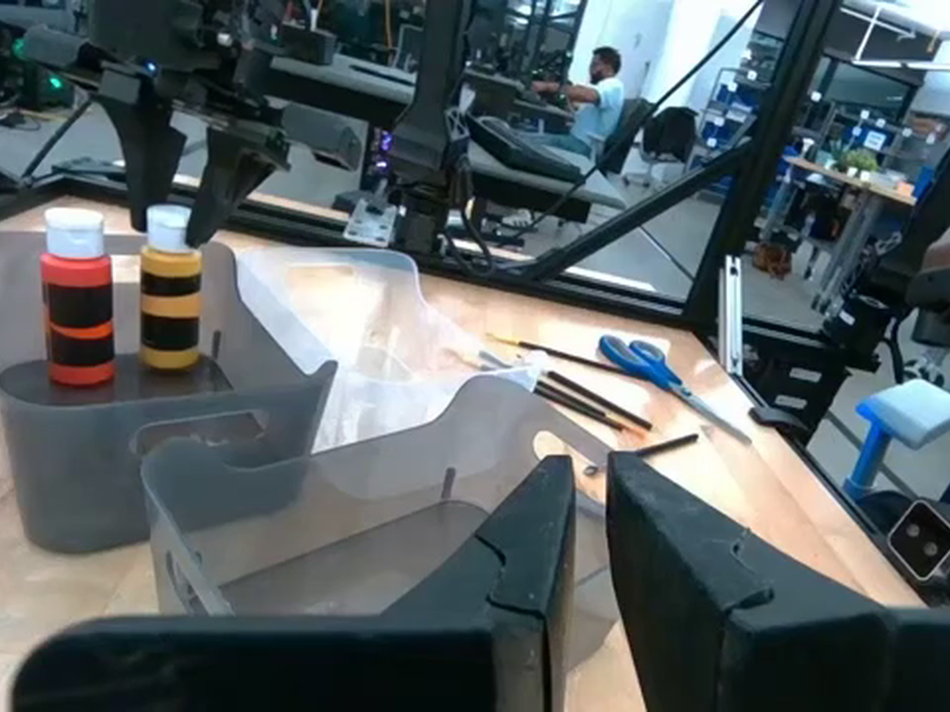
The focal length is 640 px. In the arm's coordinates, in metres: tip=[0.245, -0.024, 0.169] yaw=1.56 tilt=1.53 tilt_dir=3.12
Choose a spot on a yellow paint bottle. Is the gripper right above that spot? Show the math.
Yellow paint bottle: at (169, 297)
Going straight down, the gripper lands: below the picture
Gap right in the picture ~ -0.216 m
Gap up in the picture ~ 0.294 m
Picture right, in the arm's axes = (cos(yaw), sin(yaw)) = (cos(1.56), sin(1.56)) = (0.011, 1.000)
Picture up, in the arm's axes = (-sin(yaw), cos(yaw)) = (-1.000, 0.011)
Move = gap right * picture right + gap up * picture up = -0.216 * (0.011, 1.000) + 0.294 * (-1.000, 0.011) = (-0.296, -0.213) m
Target = tip + move = (0.245, -0.024) + (-0.296, -0.213) = (-0.051, -0.237) m
Distance to move = sqrt((-0.296)**2 + (-0.213)**2) = 0.365 m
Lined up (within 0.02 m)? 0.365 >= 0.02, so no
